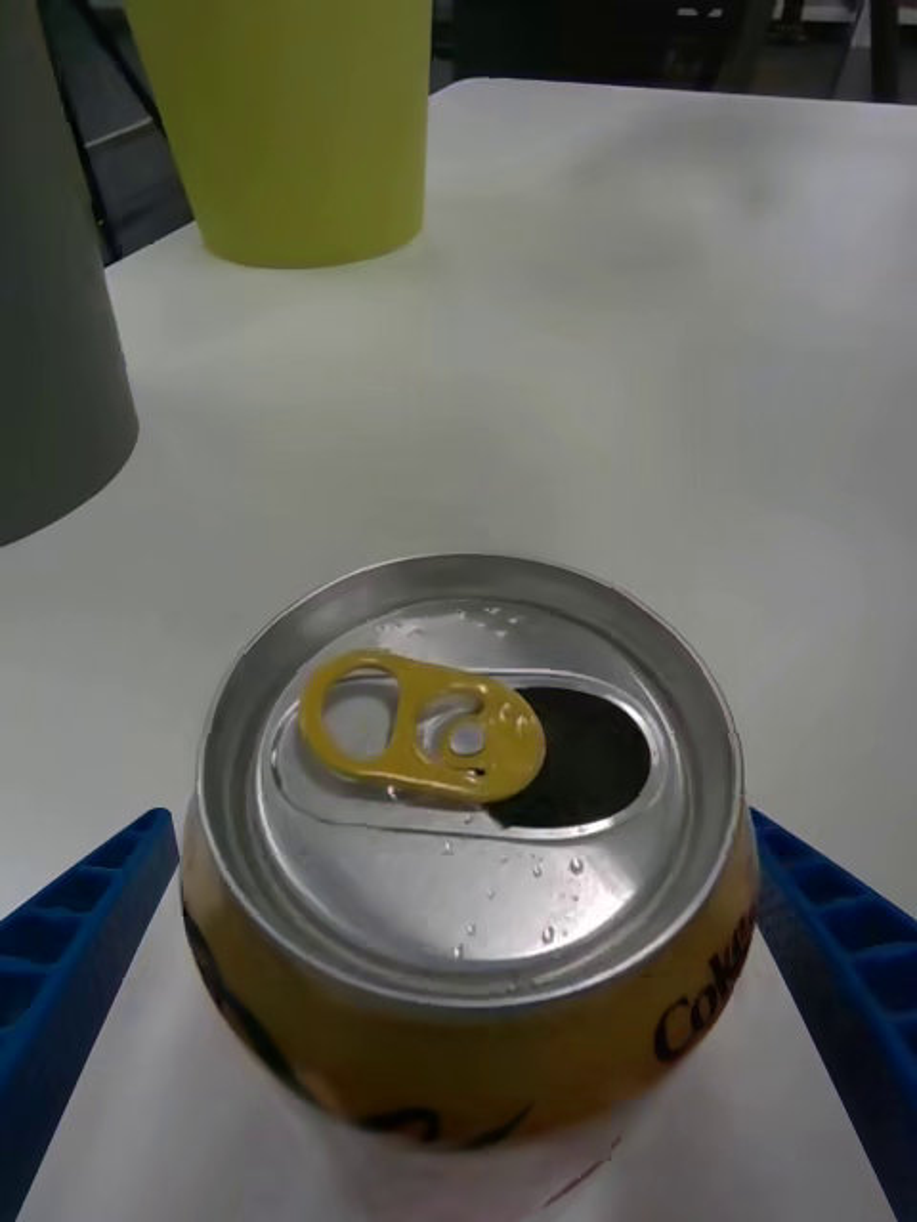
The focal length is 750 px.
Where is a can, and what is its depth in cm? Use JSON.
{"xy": [562, 951], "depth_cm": 6.6}
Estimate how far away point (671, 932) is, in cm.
6.7
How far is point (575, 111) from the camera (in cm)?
77.2
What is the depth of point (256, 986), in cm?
7.0
